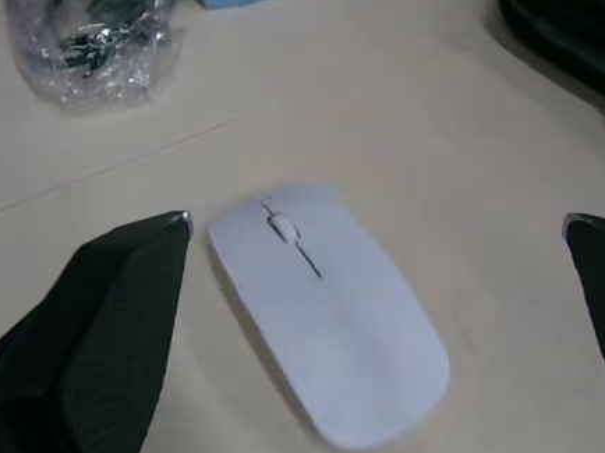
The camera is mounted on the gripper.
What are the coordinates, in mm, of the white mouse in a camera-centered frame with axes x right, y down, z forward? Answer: (7, 58, 204)
